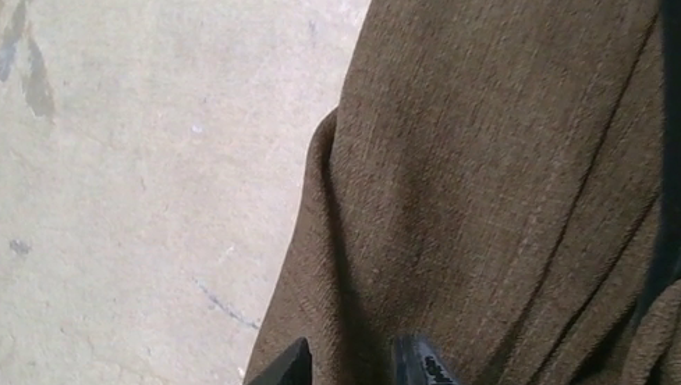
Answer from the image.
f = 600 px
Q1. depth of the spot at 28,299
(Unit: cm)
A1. ~24.3 cm.

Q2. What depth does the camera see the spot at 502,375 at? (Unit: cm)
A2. ~16.2 cm.

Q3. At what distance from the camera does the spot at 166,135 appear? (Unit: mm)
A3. ~226 mm.

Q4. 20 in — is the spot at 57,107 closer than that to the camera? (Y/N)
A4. Y.

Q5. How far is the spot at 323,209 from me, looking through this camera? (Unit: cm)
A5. ~17.9 cm.

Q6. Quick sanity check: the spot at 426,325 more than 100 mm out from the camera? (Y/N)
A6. Y.

